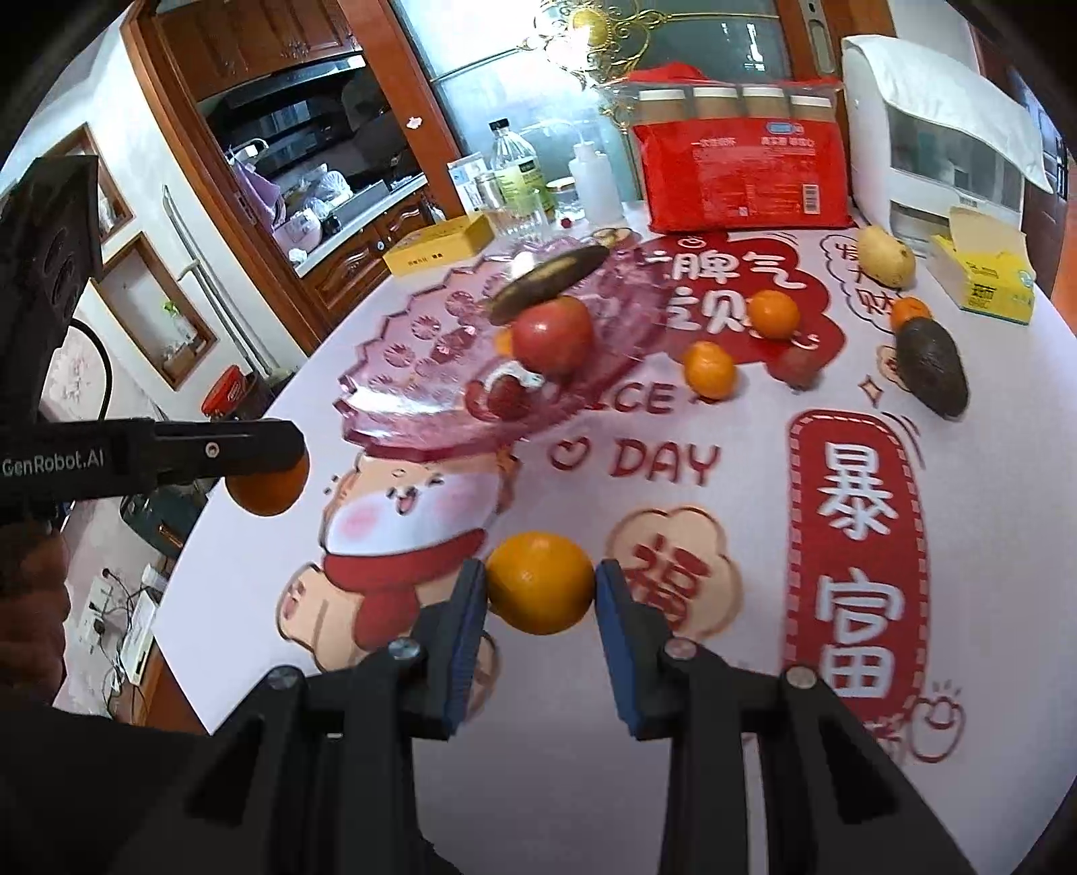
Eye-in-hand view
1. Which of the two, the small red fruit @ <555, 332> or the smaller bright orange @ <772, 311>, is longer in real life?
small red fruit
2. right or left: where does the smaller bright orange @ <772, 311> have to go to get to the small red fruit @ <555, 332>?
left
